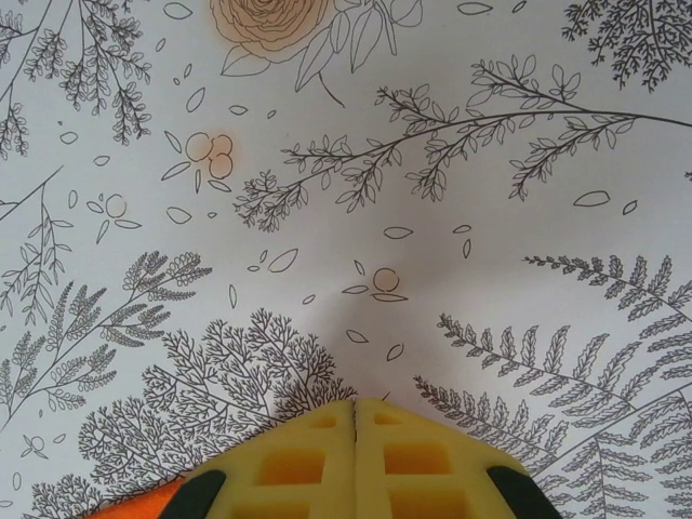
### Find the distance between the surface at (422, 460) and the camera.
The surface at (422, 460) sits about 7.6 cm away.

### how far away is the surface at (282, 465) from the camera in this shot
It's about 7.3 cm away.

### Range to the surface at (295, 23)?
Its depth is about 12.2 cm.

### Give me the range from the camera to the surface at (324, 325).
Around 12.9 cm.

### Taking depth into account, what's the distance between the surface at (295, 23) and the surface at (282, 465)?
Close to 11.6 cm.

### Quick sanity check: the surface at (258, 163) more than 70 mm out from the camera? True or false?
True.

